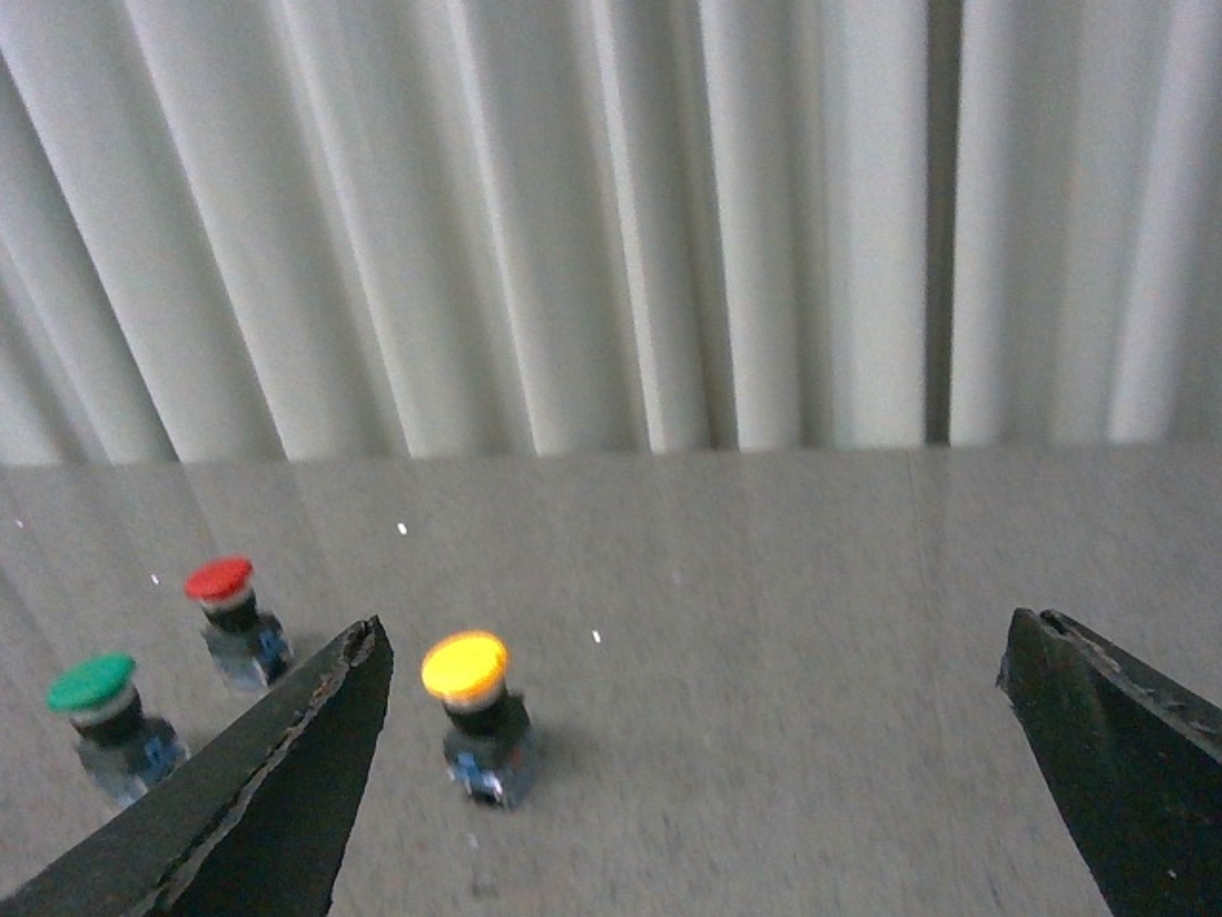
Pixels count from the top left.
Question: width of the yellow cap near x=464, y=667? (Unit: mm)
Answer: 37 millimetres

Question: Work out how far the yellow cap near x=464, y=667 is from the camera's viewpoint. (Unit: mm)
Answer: 331 millimetres

